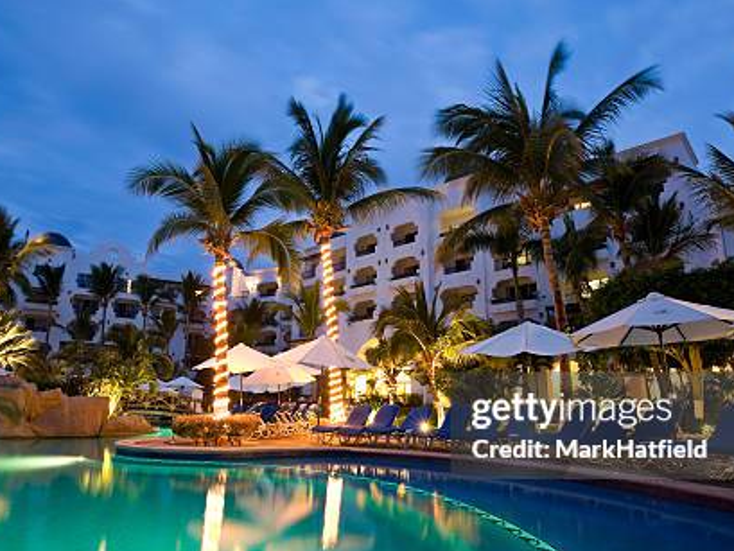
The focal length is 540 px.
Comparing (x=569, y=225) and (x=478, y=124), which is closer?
(x=478, y=124)

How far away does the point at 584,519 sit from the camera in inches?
254

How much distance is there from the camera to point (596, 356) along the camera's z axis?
19.5 metres

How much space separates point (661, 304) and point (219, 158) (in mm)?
10748

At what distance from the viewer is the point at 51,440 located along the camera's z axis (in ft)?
56.4

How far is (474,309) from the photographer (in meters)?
32.9

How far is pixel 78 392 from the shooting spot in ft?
83.2

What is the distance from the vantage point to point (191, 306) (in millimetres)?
46167

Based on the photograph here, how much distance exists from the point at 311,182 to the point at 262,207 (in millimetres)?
2057

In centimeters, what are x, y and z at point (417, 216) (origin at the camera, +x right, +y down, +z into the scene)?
(330, -388, 3639)

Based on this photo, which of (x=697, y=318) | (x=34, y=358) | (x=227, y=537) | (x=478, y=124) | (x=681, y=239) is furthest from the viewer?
(x=34, y=358)

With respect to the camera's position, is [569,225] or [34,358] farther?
[34,358]

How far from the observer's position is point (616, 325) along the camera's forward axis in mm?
9177

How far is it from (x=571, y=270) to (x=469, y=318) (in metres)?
4.81

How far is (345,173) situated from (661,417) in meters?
10.5

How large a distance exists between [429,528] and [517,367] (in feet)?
51.4

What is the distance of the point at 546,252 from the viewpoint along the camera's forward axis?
13.9 meters

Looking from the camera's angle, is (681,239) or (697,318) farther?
(681,239)

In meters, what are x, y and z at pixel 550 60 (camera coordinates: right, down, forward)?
(4.64, -5.46, 14.29)

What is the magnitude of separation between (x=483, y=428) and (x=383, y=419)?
9.57 feet

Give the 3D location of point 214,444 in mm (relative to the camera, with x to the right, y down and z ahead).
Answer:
(-3697, 4087, 12876)

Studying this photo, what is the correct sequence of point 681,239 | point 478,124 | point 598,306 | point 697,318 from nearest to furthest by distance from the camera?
point 697,318
point 478,124
point 598,306
point 681,239

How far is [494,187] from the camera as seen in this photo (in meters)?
14.5
